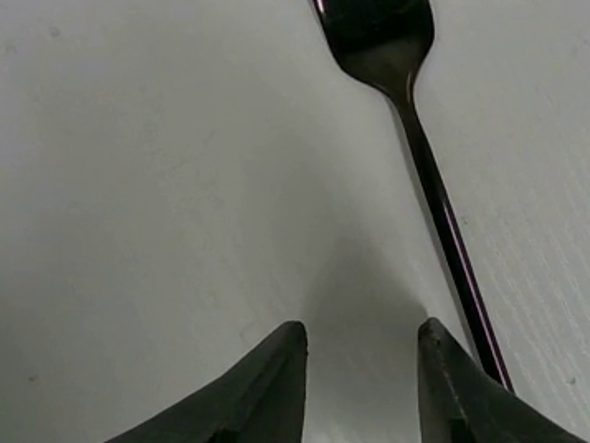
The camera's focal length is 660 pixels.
How much farther than the spot at (428, 98) is the spot at (116, 404) from the camera?
a: 2.7 centimetres b: 1.3 centimetres c: 13.1 centimetres d: 6.0 centimetres
-> a
How far away does the spot at (519, 324) sit from the point where this was shot?
a: 30.5 centimetres b: 66.8 centimetres c: 13.9 centimetres
-> c
The spot at (552, 319) or the spot at (133, 192), which one's closer?
a: the spot at (552, 319) b: the spot at (133, 192)
-> a
Distance from the spot at (116, 404) to the spot at (20, 257)?
a: 4.3 centimetres b: 2.0 centimetres c: 20.2 centimetres d: 9.3 centimetres
-> a
please estimate depth for the spot at (104, 181)
a: 15.9 centimetres b: 10.2 centimetres
-> a
Check: the spot at (20, 257) nearer than 31 centimetres to camera?
a: No b: Yes
-> b
